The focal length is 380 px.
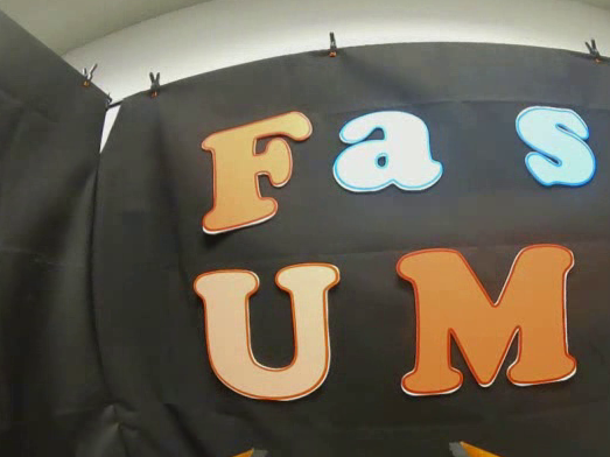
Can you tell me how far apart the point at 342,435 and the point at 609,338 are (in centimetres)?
59.3

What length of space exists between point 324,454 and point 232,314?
37.9 centimetres

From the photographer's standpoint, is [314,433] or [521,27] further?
[521,27]

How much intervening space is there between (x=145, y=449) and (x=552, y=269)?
3.300 ft

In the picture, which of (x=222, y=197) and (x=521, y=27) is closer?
(x=222, y=197)

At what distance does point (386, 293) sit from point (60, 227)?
76.7 cm

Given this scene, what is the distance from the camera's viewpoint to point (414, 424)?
58.0 cm

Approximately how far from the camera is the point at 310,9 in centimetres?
183.1

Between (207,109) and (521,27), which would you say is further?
(521,27)

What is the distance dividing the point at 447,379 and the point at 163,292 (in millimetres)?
652

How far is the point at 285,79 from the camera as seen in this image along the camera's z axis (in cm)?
98.7

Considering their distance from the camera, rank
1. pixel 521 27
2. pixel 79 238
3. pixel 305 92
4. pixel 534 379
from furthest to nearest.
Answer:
pixel 521 27, pixel 305 92, pixel 79 238, pixel 534 379

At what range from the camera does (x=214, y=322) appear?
756 mm

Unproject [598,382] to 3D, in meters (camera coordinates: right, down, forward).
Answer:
(0.583, 0.325, 0.507)

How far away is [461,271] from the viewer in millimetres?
659

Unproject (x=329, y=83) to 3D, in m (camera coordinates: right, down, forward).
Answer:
(0.055, -0.450, 0.941)

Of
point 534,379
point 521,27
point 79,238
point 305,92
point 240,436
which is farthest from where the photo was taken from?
point 521,27

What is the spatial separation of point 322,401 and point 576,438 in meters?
0.544

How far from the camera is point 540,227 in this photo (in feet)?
2.145

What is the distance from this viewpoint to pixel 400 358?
0.632 metres

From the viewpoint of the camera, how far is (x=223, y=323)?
0.749m

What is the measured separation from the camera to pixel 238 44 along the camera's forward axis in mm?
1900

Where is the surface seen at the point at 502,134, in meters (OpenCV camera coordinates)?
(0.444, -0.267, 0.759)
